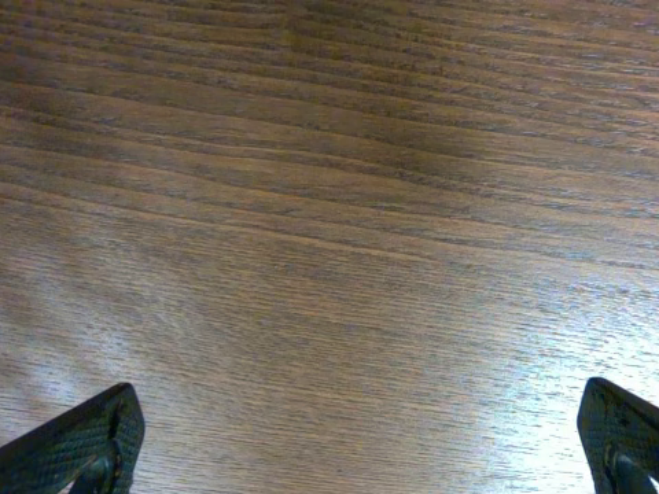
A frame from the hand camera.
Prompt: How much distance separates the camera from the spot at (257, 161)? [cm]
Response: 12.8 cm

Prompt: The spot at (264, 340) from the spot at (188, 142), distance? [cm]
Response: 6.6 cm

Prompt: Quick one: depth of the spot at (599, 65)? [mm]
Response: 107 mm

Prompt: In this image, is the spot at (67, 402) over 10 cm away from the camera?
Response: yep

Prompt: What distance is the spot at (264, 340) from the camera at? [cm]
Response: 14.8 cm

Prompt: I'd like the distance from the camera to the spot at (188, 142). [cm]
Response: 12.9 cm

